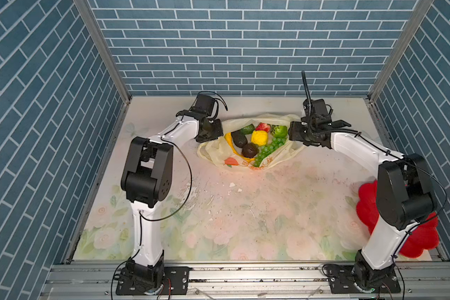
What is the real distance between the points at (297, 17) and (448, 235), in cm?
89.0
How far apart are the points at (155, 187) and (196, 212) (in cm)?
38.2
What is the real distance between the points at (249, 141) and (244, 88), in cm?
31.2
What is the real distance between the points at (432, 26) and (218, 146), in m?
0.87
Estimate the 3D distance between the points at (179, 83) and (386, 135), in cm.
97.5
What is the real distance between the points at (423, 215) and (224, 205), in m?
0.58
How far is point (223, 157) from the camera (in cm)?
98.2
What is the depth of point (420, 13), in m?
0.93
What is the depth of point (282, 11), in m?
0.95
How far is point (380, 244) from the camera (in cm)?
59.3
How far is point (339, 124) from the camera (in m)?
0.70
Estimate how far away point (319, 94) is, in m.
1.27
